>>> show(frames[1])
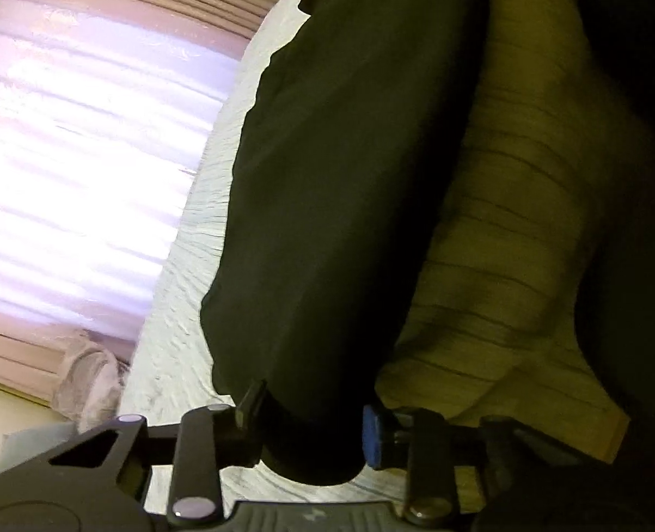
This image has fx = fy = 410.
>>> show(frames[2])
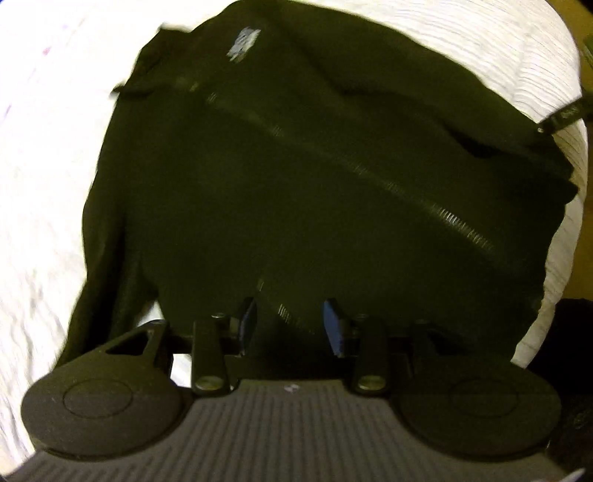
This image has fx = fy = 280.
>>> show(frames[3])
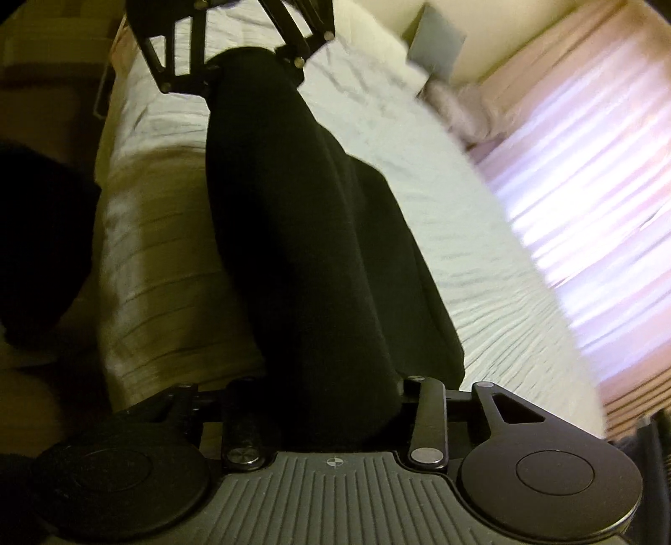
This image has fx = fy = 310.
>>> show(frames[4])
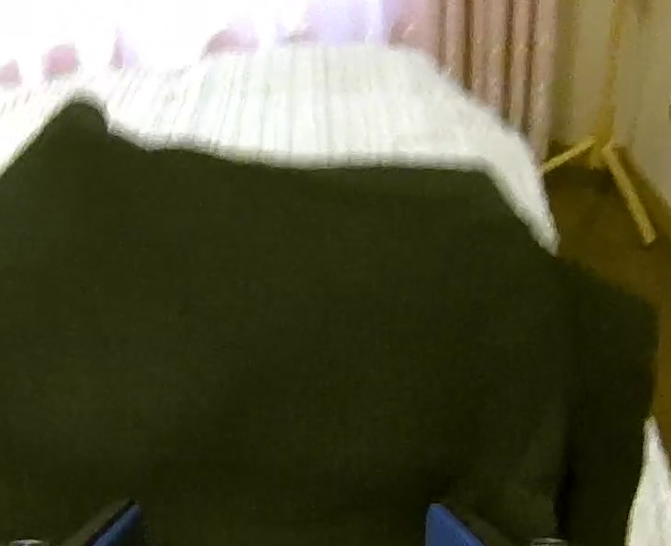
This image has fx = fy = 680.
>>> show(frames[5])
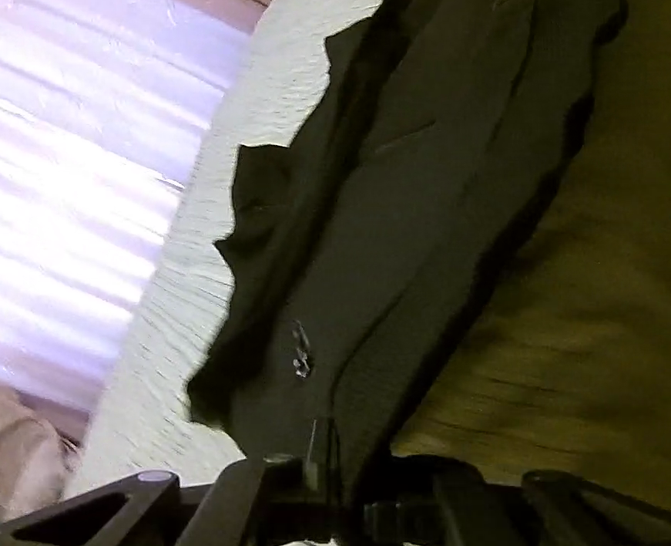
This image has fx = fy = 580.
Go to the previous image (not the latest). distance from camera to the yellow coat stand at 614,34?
Estimated at 1.69 meters.
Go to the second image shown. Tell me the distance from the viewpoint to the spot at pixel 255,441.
About 0.04 meters.
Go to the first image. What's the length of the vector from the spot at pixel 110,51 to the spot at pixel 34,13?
Somewhere around 0.56 meters.
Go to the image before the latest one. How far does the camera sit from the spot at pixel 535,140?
1.87 meters, roughly.
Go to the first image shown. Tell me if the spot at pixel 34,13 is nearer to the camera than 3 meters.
Yep.
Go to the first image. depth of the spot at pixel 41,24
Around 1.44 meters.
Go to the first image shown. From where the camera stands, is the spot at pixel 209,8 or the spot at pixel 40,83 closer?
The spot at pixel 40,83 is closer to the camera.
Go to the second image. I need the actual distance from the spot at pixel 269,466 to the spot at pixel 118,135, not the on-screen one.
Straight line: 0.39 meters.
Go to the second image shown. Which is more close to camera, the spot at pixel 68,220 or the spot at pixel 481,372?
I'd say the spot at pixel 481,372.
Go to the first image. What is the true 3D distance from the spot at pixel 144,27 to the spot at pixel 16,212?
About 1.13 meters apart.
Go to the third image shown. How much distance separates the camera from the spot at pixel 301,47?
Around 0.22 meters.
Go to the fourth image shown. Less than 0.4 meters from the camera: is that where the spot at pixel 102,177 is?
Yep.
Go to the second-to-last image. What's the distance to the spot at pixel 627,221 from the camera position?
The depth is 1.84 meters.
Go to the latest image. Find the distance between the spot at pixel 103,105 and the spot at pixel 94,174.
I get 0.24 meters.
